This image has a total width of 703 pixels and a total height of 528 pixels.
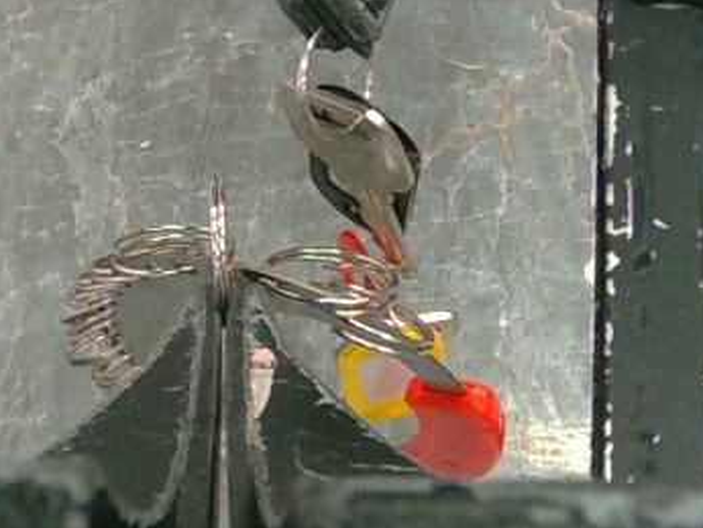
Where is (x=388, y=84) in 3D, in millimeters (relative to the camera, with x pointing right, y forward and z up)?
(18, 455, 93)

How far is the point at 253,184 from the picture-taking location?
1.433 feet

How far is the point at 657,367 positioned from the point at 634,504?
37.2 cm

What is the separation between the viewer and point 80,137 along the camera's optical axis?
45.6 centimetres

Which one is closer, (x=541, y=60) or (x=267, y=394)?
(x=267, y=394)

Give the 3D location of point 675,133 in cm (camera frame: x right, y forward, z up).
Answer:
(15.0, 43.1, 6.2)

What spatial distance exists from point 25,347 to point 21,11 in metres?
0.21

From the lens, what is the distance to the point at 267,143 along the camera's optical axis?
1.463ft

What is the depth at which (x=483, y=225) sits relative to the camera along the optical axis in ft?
1.38

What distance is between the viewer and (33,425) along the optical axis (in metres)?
0.39

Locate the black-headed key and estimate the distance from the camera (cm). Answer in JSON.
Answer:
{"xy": [361, 166], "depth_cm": 13.8}

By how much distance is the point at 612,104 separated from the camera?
0.44 m

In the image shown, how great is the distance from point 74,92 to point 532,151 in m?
0.24

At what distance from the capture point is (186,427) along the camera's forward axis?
3.46 inches

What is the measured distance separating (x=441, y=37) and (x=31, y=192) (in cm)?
23.0

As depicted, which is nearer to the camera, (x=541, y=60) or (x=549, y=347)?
(x=549, y=347)

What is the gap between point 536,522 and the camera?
34mm

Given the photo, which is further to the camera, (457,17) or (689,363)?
(457,17)
